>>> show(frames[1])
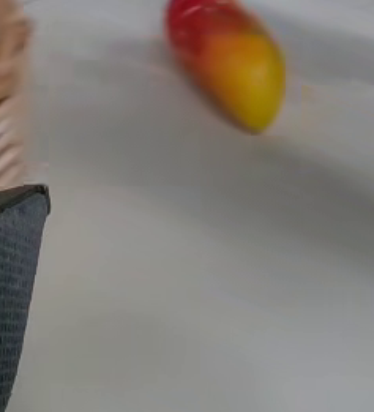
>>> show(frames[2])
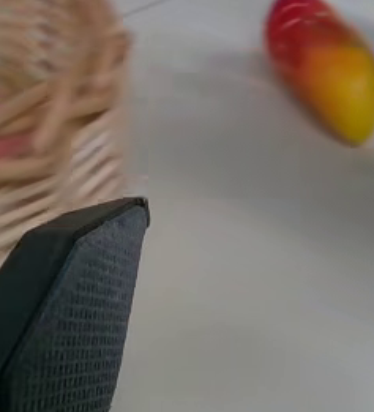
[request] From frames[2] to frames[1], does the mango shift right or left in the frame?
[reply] left
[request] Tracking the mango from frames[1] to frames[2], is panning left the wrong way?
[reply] yes
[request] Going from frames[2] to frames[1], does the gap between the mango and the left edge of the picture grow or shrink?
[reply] shrink
